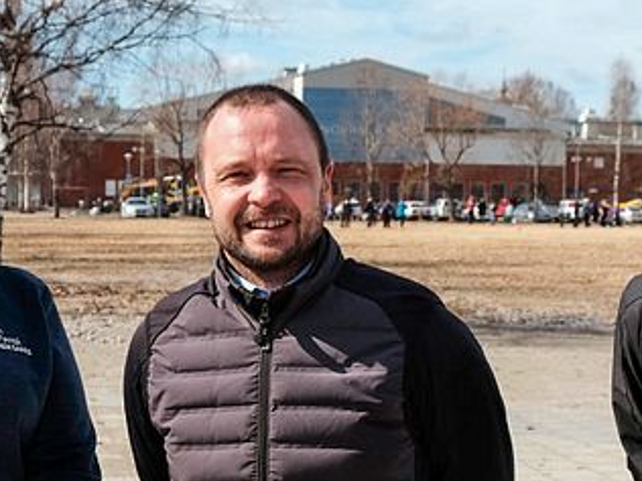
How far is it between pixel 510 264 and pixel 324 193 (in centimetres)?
3449

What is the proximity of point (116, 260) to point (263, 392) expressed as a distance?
3287 centimetres

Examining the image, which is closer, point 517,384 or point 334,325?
point 334,325

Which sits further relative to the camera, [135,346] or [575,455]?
[575,455]

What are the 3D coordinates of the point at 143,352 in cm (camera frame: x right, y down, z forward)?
(-40, 25, 311)

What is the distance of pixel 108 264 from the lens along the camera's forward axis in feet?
109

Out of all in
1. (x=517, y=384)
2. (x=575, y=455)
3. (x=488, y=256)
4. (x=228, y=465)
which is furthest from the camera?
(x=488, y=256)

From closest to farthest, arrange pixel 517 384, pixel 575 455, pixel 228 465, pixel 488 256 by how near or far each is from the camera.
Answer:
pixel 228 465 < pixel 575 455 < pixel 517 384 < pixel 488 256

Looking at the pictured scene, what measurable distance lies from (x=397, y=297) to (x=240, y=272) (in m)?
0.34

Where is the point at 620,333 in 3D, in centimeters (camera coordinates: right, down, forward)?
(62, 19, 287)

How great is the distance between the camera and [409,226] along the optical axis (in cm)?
7912

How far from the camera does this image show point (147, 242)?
47.9 m

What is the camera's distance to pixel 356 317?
2.88m

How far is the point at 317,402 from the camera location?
9.12 feet

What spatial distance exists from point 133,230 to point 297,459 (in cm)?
5991

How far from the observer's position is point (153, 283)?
2669cm

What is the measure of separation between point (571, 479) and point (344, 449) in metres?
6.85

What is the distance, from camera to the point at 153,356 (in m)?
3.02

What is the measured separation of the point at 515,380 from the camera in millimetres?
14276

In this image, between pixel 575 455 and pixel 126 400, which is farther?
pixel 575 455

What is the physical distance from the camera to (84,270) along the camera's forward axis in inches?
1193

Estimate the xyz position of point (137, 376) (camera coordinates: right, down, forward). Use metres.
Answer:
(-0.42, 0.31, 3.14)

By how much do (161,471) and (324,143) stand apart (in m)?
0.89
